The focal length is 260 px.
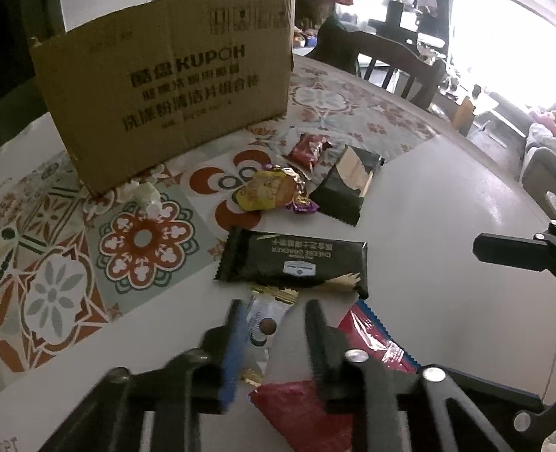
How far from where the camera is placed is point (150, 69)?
15.4 cm

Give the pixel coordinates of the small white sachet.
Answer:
(264, 326)

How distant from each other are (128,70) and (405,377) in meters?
0.234

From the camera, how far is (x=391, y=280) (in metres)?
0.157

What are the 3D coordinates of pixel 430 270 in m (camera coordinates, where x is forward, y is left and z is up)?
(0.163, -0.110, -0.030)

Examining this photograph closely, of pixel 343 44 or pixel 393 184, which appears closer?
pixel 393 184

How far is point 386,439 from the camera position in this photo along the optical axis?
0.041 meters

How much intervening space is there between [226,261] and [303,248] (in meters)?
0.048

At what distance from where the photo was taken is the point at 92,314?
13.2cm

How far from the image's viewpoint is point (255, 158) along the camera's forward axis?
23.1 cm

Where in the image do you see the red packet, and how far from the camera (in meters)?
(312, 424), 0.091 meters

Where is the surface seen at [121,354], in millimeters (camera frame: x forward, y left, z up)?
(118, 92, -74)

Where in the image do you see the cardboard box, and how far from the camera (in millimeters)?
(164, 93), 177 millimeters

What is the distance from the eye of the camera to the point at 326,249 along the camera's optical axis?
15.8 cm

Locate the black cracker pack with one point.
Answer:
[293, 263]

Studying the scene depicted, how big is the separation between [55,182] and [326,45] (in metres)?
0.694

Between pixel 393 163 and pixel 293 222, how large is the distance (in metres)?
0.134

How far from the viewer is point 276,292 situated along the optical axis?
0.147m

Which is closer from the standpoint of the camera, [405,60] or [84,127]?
[84,127]

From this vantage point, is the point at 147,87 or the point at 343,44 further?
the point at 343,44

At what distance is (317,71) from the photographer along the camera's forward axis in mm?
409
